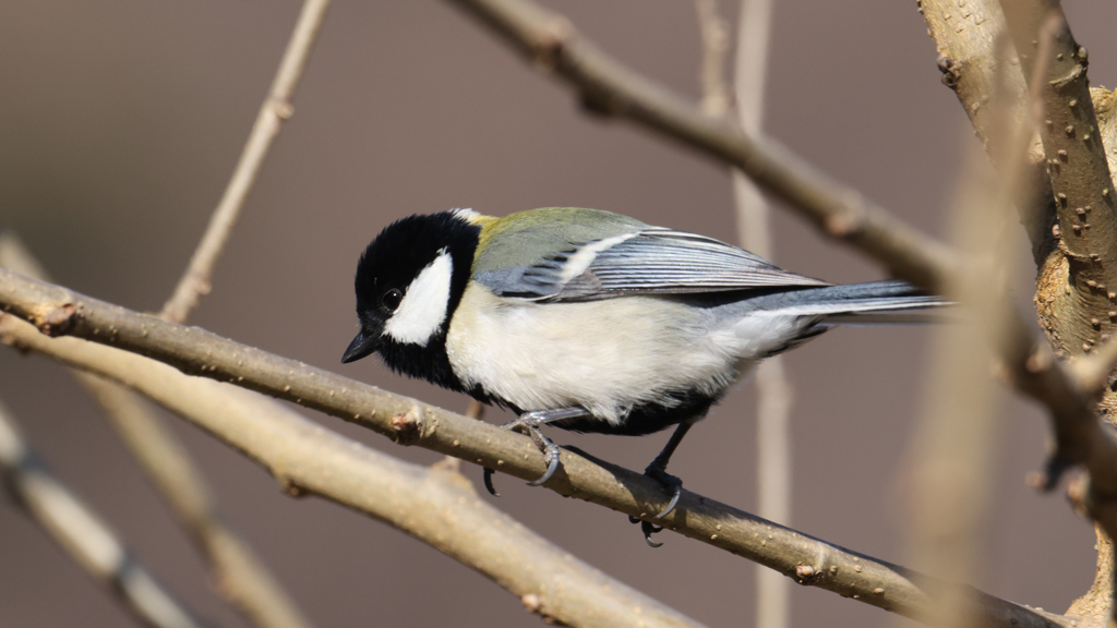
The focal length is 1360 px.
The estimated depth of the great tit seen at (592, 319) from the camera is twenty-eight centimetres.
